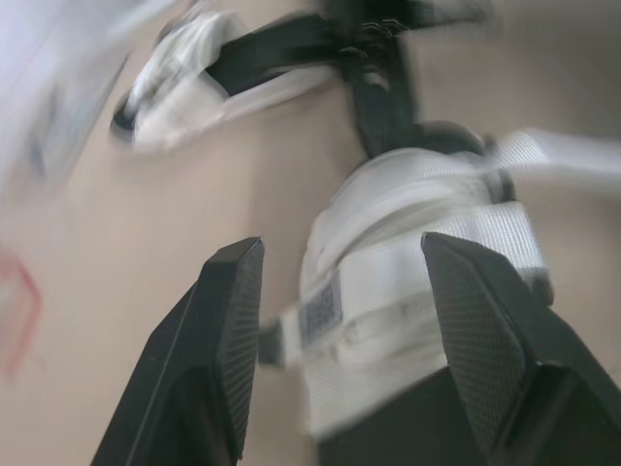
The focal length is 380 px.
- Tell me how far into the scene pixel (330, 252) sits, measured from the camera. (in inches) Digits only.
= 5.6
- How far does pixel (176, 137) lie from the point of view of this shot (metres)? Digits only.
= 0.341
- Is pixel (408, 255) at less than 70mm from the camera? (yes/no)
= no
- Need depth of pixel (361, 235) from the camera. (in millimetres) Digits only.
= 134
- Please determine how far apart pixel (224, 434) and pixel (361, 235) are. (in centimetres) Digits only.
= 8.2
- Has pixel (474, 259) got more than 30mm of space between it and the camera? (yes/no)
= yes
